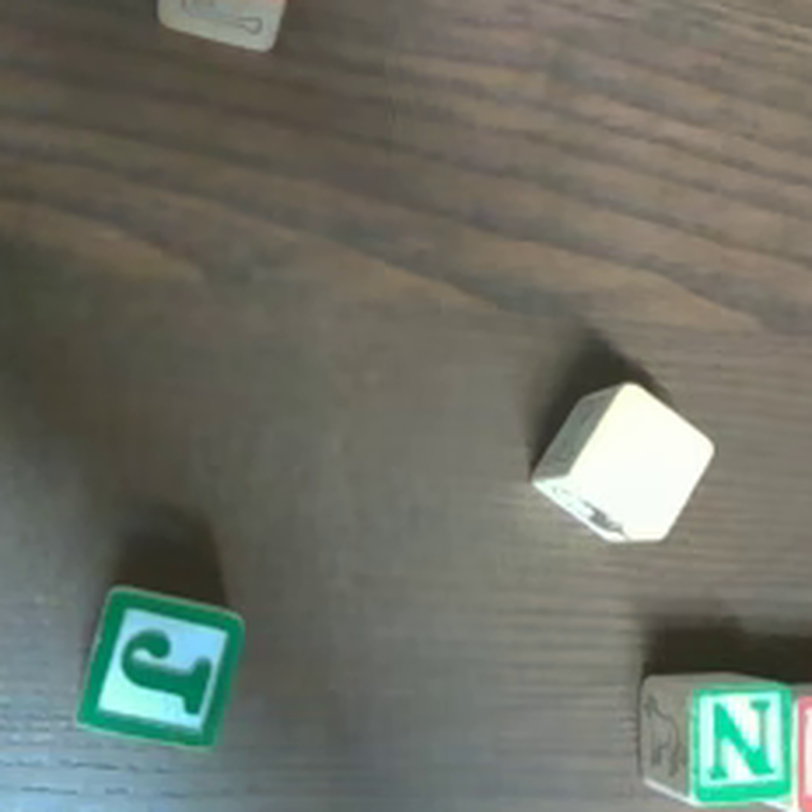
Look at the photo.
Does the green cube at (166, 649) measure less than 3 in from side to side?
yes
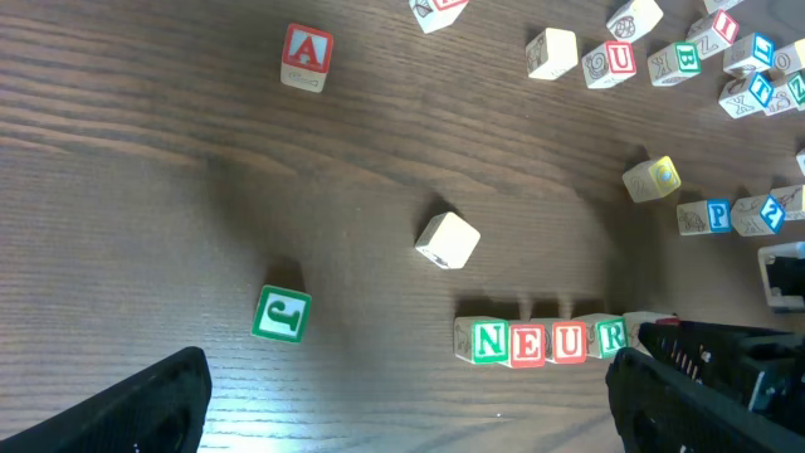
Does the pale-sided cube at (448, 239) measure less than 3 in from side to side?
yes
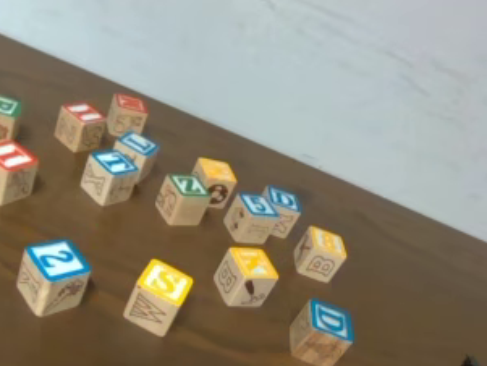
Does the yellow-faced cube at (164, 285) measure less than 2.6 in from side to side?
yes
